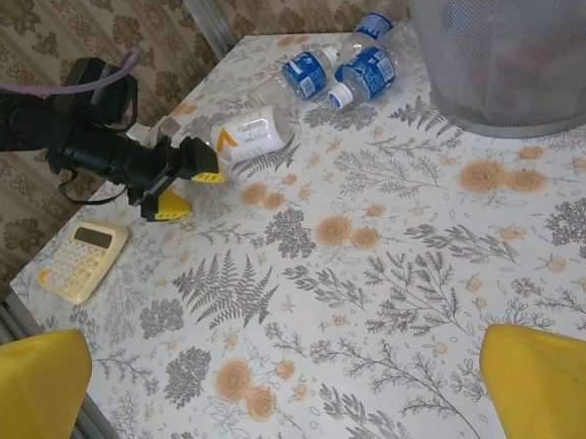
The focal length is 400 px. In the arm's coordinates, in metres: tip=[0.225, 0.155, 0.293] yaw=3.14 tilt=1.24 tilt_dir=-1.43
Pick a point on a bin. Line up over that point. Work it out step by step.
Bin: at (512, 60)
Where the gripper would land: below the image
Offset right in the image ≈ 0.169 m
Offset up in the image ≈ 0.302 m
Image right, in the arm's axes = (cos(yaw), sin(yaw)) = (cos(3.14), sin(3.14)) = (-1.000, 0.002)
Image up, in the arm's axes = (-sin(yaw), cos(yaw)) = (-0.002, -1.000)
Move = offset right × image right + offset up × image up = 0.169 × (-1.000, 0.002) + 0.302 × (-0.002, -1.000) = (-0.170, -0.302) m
Target = tip + move = (0.225, 0.155) + (-0.170, -0.302) = (0.055, -0.147) m
Length of the move = √((-0.170)² + (-0.302)²) = 0.347 m
Lined up to begin with (within 0.02 m)? 0.347 ≥ 0.02, so no
